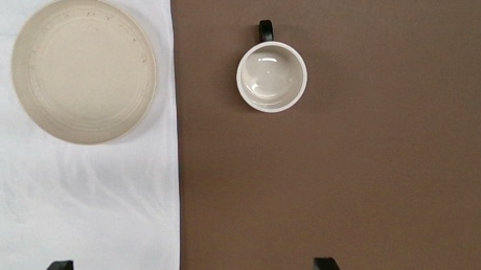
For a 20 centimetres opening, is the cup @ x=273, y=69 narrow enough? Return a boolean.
True
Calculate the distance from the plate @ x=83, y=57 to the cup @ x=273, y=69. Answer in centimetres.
Straight line: 30 centimetres.
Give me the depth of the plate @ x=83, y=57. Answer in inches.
It's 25 inches away.
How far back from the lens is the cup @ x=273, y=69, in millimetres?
Around 622 millimetres.
